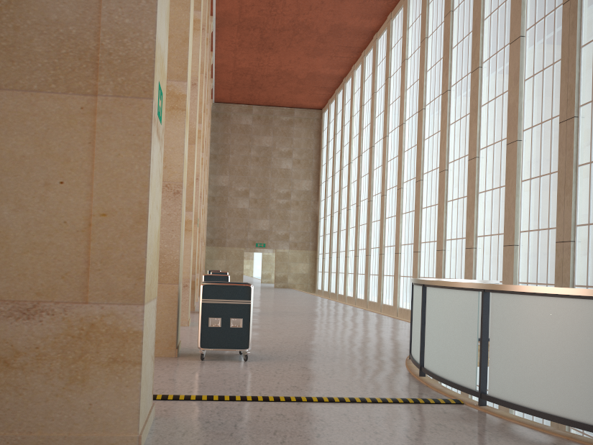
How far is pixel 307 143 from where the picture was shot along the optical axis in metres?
61.7

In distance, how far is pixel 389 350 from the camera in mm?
15223

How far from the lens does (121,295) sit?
6.26 metres

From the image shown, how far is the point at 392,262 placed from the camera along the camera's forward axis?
35901 mm

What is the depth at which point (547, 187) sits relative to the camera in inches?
773

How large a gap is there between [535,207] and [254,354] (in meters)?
11.3

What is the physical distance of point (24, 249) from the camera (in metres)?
6.20

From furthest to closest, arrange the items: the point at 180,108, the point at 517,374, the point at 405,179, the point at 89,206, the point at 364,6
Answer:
the point at 364,6 → the point at 405,179 → the point at 180,108 → the point at 517,374 → the point at 89,206

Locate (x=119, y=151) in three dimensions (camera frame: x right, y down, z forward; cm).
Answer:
(-176, -71, 636)

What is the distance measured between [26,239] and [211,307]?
21.2ft

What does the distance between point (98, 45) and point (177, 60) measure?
22.5ft

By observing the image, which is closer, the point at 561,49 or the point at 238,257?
the point at 561,49

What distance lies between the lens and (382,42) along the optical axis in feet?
133

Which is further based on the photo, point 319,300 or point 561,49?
point 319,300

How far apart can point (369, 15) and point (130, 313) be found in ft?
118

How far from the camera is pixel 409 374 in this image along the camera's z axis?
11.7 meters

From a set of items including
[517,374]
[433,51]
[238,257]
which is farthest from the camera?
[238,257]

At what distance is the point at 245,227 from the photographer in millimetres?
60397

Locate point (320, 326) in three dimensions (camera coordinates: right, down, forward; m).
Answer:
(0.81, 3.45, 20.90)

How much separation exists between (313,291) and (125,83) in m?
55.1

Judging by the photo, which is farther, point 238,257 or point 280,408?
point 238,257

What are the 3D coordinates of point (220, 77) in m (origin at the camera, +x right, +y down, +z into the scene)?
(-6.25, -11.87, 52.70)

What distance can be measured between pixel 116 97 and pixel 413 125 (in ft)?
93.0
